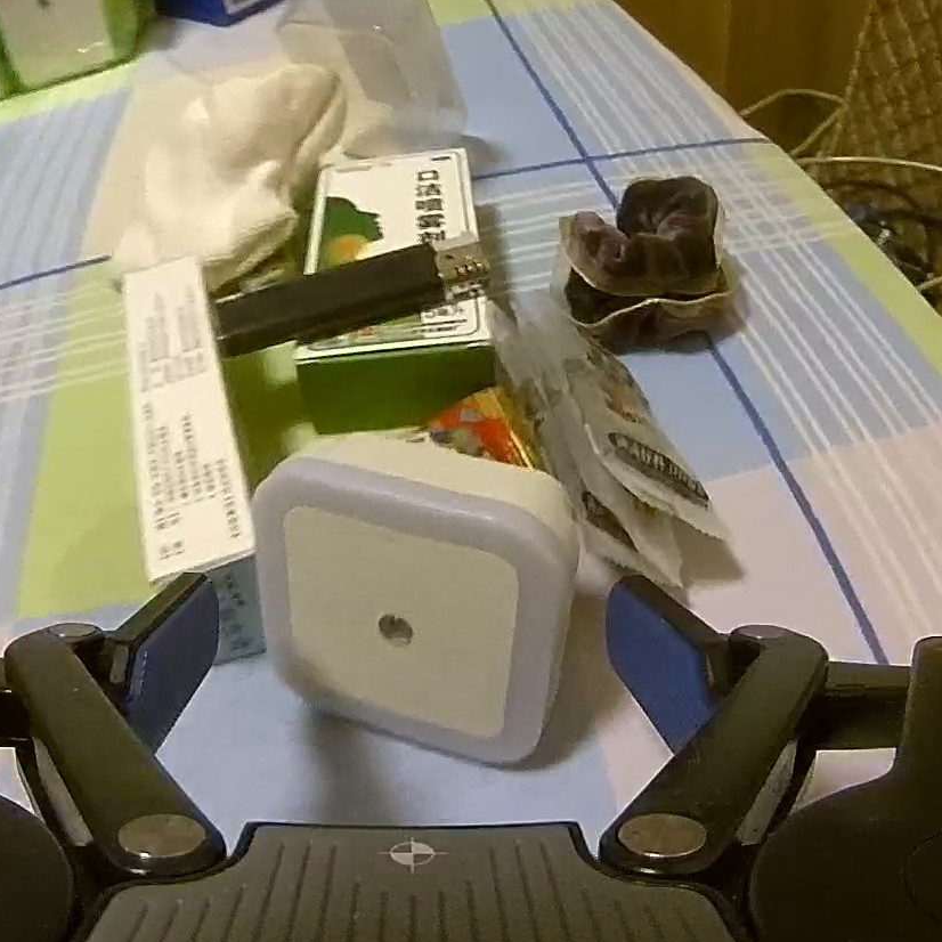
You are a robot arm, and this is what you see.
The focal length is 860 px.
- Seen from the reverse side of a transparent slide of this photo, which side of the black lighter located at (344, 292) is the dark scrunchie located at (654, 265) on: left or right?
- left
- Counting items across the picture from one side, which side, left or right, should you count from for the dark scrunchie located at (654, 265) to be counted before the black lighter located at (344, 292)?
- right
